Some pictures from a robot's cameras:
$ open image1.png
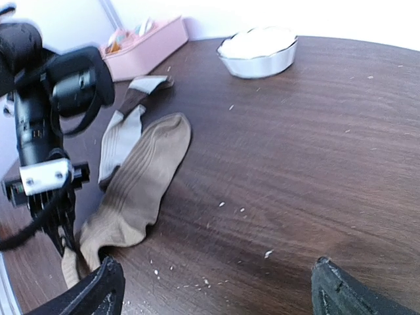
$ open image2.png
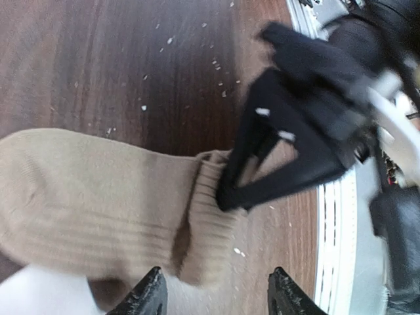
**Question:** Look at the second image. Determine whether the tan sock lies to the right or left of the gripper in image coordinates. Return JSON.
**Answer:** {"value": "left"}

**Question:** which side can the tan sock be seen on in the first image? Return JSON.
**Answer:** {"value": "left"}

